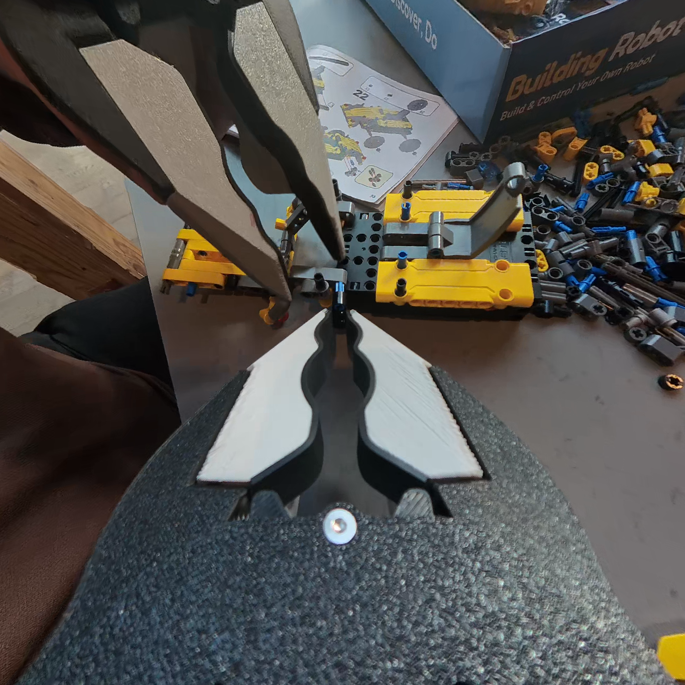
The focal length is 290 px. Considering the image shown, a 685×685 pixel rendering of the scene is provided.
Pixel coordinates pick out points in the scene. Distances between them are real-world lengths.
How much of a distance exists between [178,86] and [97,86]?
23 millimetres

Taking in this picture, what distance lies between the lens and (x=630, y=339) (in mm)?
149

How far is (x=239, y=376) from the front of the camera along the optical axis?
93 mm

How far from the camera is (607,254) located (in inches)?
6.47

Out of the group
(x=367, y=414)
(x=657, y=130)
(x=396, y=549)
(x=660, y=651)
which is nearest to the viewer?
(x=396, y=549)

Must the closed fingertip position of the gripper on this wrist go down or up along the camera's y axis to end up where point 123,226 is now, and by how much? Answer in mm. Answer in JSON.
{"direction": "up", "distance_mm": 488}

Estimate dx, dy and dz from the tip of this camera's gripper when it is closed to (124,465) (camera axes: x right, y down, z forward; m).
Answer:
(-0.148, 0.098, 0.043)

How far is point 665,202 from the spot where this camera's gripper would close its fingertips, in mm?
193

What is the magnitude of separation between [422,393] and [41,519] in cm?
20.4

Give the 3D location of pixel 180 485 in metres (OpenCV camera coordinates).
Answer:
(-0.035, 0.031, 0.062)

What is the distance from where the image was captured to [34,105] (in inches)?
5.18

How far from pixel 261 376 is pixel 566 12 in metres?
0.394

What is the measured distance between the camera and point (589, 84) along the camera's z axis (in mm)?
194

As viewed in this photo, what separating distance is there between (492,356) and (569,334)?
0.043 m

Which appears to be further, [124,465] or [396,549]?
[124,465]

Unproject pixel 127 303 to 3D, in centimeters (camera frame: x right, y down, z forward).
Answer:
(-26.5, -4.8, 35.5)

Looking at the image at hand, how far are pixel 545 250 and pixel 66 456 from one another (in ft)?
1.011

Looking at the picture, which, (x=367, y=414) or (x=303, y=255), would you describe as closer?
(x=367, y=414)

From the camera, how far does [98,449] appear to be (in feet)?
0.613

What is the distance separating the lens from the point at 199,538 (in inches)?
1.96

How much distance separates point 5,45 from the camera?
78 millimetres

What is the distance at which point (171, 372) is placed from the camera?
0.600ft

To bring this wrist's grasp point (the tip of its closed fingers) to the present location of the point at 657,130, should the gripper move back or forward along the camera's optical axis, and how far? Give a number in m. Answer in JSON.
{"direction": "forward", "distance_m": 0.037}

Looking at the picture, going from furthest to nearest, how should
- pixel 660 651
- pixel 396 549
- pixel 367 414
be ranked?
1. pixel 660 651
2. pixel 367 414
3. pixel 396 549

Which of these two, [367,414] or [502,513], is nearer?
[502,513]

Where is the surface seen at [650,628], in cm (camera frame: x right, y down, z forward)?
(11.9, 11.1, 11.1)

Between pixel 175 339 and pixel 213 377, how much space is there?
4.2 centimetres
